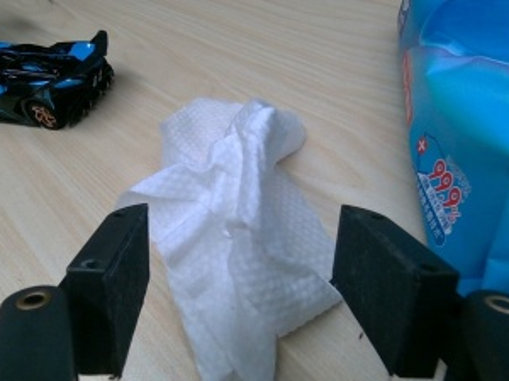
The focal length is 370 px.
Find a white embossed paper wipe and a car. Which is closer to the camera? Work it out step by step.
White embossed paper wipe: pixel (245, 246), depth ~ 12.4 cm
Car: pixel (26, 83), depth ~ 23.3 cm
Compare the depths: 12.4 < 23.3
Closer: white embossed paper wipe
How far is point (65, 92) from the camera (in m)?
0.224
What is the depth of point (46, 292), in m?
0.066
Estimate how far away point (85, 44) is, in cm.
24.9
